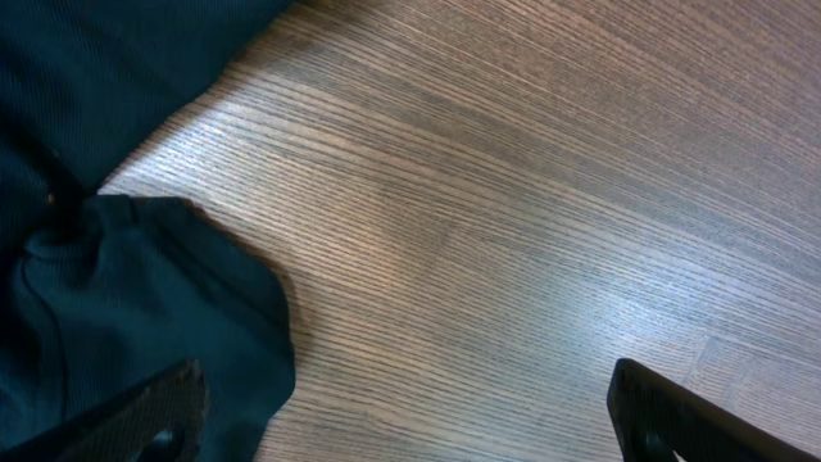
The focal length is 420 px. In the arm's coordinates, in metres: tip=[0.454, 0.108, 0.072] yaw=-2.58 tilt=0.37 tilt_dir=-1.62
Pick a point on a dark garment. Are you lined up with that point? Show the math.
Dark garment: at (135, 294)
Going straight down, the gripper lands at: (367, 282)
Offset right in the picture ~ -0.080 m
Offset up in the picture ~ 0.006 m, after correcting for the viewing angle (in raw pixels, the point is below the landing spot)
Picture right, in the arm's axes = (cos(yaw), sin(yaw)) = (cos(-2.58), sin(-2.58)) = (-0.846, -0.533)
Picture up, in the arm's axes = (-sin(yaw), cos(yaw)) = (0.533, -0.846)
Move = offset right * picture right + offset up * picture up = -0.080 * (-0.846, -0.533) + 0.006 * (0.533, -0.846) = (0.071, 0.038) m
Target = tip + move = (0.454, 0.108) + (0.071, 0.038) = (0.525, 0.146) m
Distance to move = sqrt(0.071**2 + 0.038**2) = 0.081 m
Lined up (within 0.02 m)? 0.081 >= 0.02, so no
